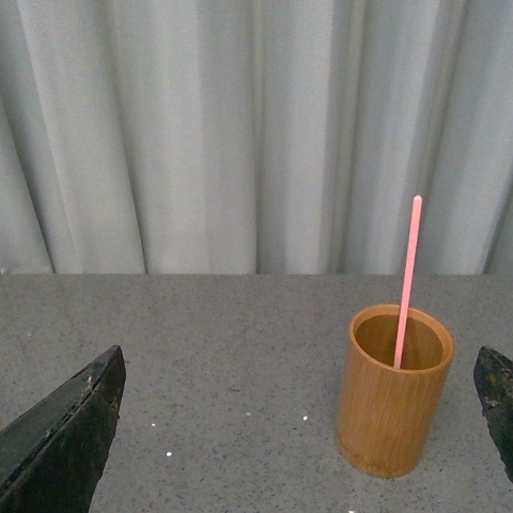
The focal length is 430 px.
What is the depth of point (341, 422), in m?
0.38
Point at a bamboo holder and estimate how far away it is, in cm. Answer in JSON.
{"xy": [388, 403], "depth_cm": 32.3}
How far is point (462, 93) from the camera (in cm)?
56.8
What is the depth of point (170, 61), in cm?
50.2
